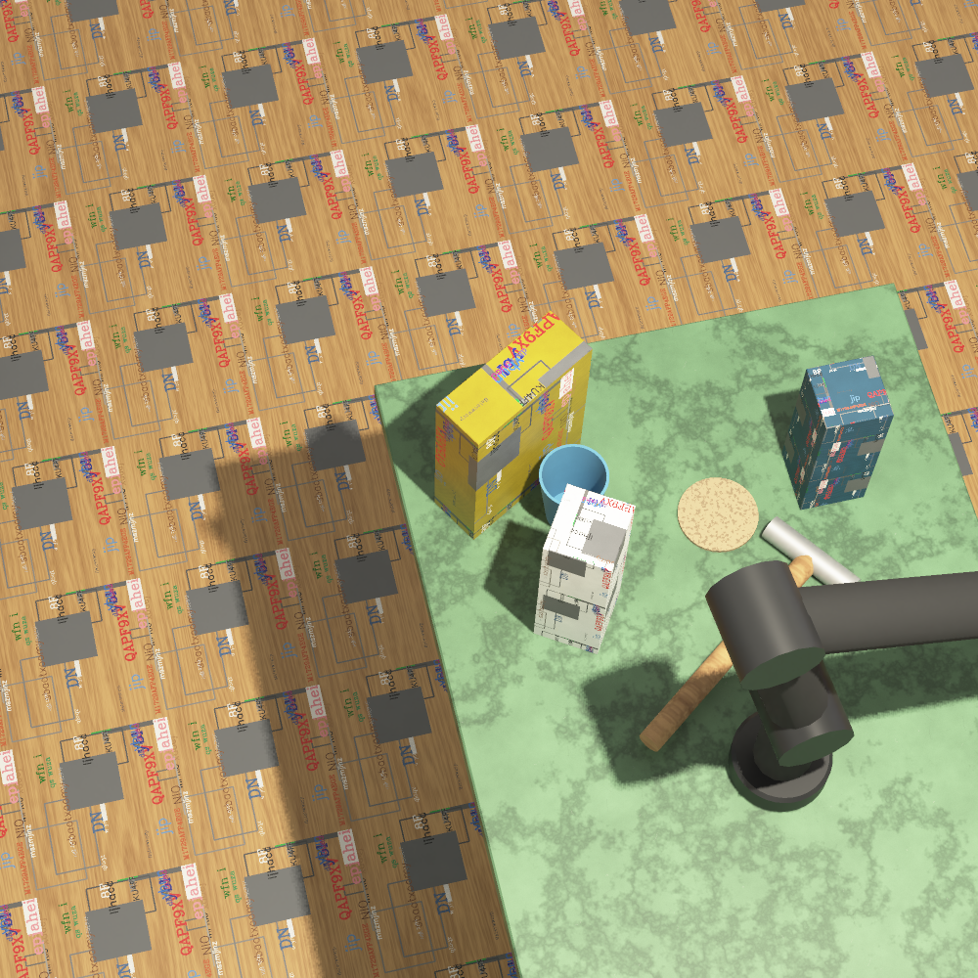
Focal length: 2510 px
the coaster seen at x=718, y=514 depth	2.66 metres
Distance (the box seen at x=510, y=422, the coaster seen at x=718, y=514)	0.31 metres
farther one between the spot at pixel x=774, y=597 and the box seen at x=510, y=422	The box seen at x=510, y=422
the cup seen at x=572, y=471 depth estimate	2.64 metres
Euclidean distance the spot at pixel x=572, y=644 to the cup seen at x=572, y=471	0.18 metres
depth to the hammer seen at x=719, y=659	2.57 metres
